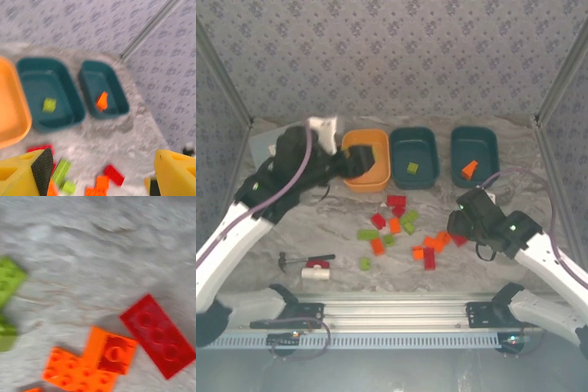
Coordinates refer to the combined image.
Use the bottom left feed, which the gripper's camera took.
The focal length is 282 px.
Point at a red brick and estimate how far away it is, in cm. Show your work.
Pixel: (158, 335)
Opposite edges: (134, 304), (183, 368)
Apparent size = √((183 - 134)² + (368 - 304)²) = 81 px
Real size ≈ 6.3 cm
Depth = focal length × real size / apparent size = 282 × 6.3 / 81 = 21.9 cm
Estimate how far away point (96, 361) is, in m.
0.220
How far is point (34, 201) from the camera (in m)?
0.276
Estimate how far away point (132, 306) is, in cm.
22.4
